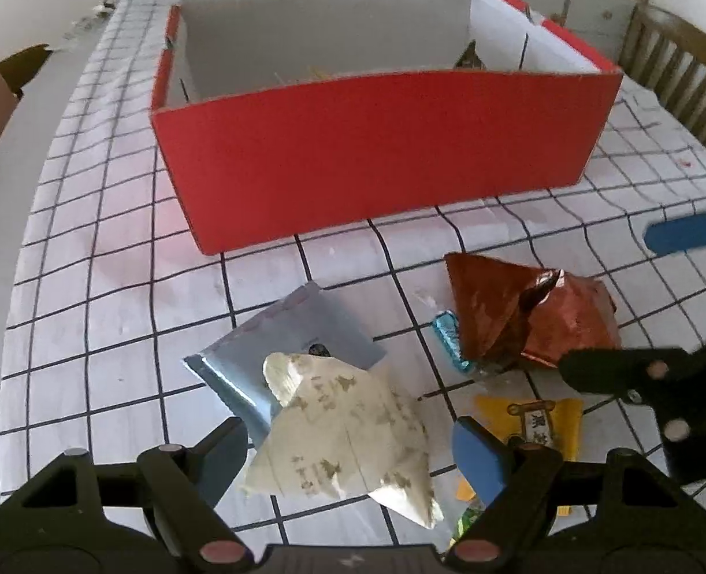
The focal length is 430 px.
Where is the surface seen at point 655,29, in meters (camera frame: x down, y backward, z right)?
(-0.684, -0.760, 0.772)

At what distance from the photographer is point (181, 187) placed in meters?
0.208

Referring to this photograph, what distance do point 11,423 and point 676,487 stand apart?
0.305 meters

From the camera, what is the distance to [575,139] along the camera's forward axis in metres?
0.254

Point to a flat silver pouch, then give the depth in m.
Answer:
(292,335), 0.210 m

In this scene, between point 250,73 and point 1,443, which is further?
point 250,73

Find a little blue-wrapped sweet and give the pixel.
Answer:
(451, 338)

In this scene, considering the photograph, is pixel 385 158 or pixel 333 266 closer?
pixel 385 158

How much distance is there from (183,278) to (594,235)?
0.277 meters

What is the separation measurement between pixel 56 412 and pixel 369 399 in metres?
0.184

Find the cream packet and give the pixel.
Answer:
(344, 433)

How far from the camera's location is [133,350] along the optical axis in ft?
0.728

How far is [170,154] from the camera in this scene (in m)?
0.188

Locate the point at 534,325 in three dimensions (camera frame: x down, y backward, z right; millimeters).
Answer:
(17, -191, 85)

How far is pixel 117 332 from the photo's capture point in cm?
22.8

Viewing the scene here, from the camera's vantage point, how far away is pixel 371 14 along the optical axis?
344mm

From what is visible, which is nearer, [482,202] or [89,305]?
[89,305]

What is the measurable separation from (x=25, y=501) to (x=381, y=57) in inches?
16.90

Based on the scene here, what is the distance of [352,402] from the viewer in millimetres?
152

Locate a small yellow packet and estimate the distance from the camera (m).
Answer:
[535,419], 0.178 m

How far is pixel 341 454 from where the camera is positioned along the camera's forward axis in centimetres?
14.2
